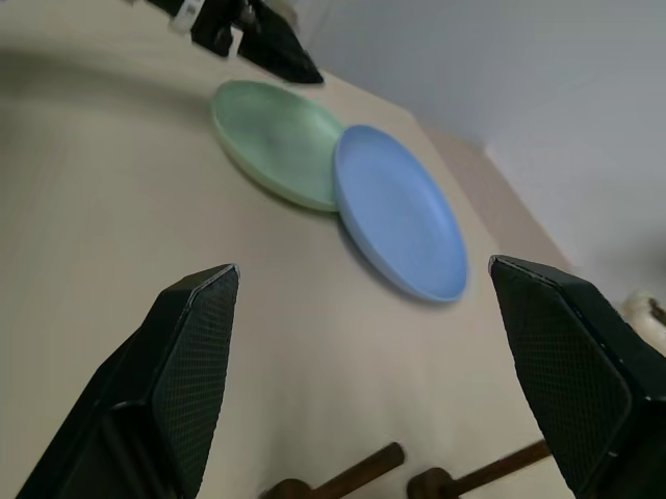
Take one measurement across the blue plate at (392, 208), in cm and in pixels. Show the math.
Physical size: about 19.1 cm
Edge pixels: (343, 134), (453, 300)
Size in pixels = sqrt((453 - 343)^2 + (300 - 134)^2) = 199 px
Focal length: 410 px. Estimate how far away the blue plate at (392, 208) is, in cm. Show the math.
Depth = focal length * physical size / size in pixels = 410 * 19.1 / 199 = 39.4 cm
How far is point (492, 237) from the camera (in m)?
0.573
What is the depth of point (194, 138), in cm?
34.4
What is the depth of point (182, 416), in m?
0.066
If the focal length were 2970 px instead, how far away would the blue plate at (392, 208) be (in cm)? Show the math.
Depth = focal length * physical size / size in pixels = 2970 * 19.1 / 199 = 285.1 cm
